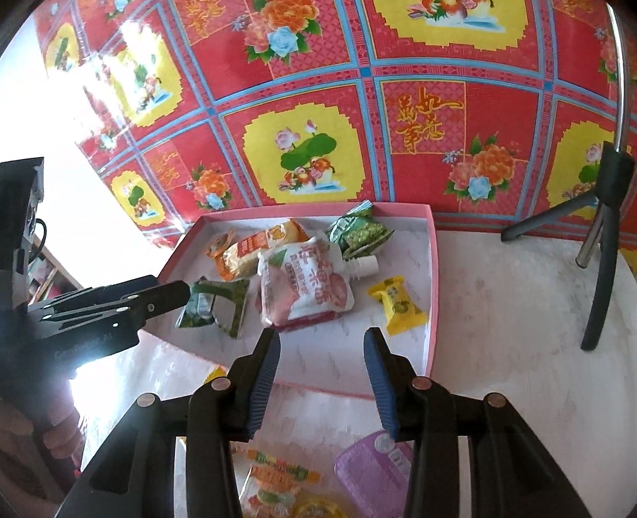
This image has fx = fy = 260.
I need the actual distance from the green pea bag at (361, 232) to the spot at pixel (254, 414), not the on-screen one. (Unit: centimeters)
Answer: 17.3 centimeters
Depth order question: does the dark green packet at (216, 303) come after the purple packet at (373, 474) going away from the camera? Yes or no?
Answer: yes
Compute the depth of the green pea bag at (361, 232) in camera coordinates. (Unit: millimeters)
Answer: 215 millimeters
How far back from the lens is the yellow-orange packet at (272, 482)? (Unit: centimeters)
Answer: 11.0 centimeters
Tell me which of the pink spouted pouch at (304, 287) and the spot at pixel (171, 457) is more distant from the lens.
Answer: the pink spouted pouch at (304, 287)
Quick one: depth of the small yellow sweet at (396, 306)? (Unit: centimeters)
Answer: 17.4 centimeters
